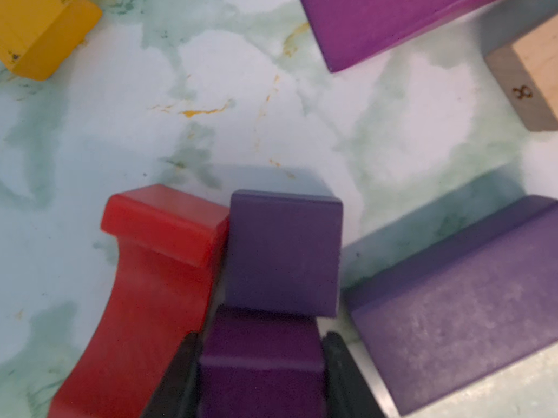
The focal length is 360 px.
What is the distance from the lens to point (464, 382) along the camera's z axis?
10.5cm

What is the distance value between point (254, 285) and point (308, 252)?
1.7cm

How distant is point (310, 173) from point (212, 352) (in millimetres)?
54

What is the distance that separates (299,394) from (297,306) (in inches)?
0.85

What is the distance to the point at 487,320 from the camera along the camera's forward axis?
4.04 inches

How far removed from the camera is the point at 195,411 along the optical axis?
0.282 ft

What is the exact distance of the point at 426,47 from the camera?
0.106 meters

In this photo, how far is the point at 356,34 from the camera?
100 mm

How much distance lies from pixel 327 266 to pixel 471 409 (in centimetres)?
6.3

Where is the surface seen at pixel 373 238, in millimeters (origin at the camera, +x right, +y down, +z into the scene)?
(28, 7, 115)

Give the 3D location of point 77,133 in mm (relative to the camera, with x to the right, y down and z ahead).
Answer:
(-66, -23, 112)

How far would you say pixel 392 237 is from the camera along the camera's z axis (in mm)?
115

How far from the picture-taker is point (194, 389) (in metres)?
0.084

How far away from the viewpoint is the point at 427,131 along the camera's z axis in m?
0.110

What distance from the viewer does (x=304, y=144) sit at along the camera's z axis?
112 millimetres

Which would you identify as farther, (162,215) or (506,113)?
(506,113)

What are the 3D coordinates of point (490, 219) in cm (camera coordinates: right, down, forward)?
(5.9, 0.2, 10.8)

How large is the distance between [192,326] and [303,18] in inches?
3.49

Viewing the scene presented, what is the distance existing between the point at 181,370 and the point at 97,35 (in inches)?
3.75

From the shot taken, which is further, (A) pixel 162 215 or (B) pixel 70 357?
(B) pixel 70 357
